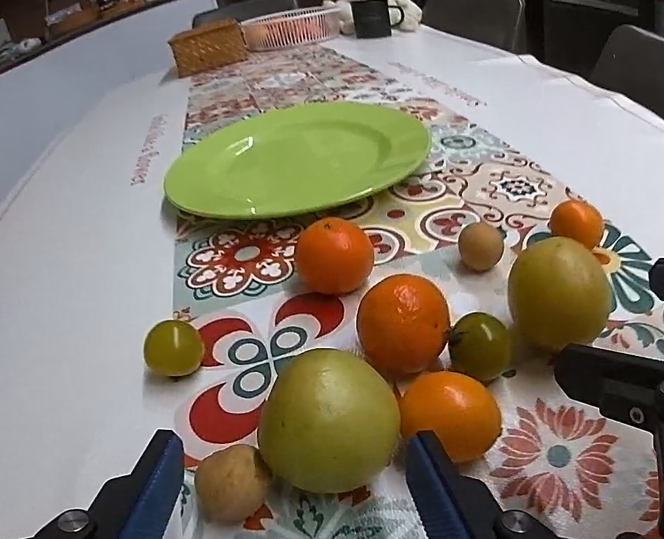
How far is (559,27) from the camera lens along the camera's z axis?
63.99 inches

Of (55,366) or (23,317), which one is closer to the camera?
(55,366)

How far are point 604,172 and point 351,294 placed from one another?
0.255 m

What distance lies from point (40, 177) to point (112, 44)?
57.66 inches

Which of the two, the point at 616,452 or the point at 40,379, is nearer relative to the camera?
the point at 616,452

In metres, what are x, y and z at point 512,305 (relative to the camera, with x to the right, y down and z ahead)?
(0.077, 0.014, 0.171)

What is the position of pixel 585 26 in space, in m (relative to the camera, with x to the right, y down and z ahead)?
(1.322, -1.299, 1.679)

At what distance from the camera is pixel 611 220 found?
0.251m

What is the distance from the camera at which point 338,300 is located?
0.722 feet

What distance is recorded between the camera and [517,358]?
177 millimetres

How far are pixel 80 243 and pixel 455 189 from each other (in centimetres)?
30.2

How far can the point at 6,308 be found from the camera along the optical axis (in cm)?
26.7

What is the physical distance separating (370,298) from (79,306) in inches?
7.87

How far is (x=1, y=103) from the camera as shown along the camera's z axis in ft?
3.771

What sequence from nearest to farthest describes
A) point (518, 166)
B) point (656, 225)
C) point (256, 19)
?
point (656, 225), point (518, 166), point (256, 19)

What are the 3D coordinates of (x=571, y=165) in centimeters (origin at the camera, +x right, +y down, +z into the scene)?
(20.1, -9.3, 31.6)

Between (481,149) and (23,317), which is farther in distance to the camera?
(481,149)

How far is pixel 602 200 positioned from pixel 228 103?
1.591ft

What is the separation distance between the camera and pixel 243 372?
0.191 meters

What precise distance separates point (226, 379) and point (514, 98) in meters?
0.458

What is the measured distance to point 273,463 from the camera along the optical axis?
0.124m

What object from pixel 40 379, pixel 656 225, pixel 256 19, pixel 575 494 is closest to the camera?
pixel 575 494

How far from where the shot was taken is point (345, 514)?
134 millimetres
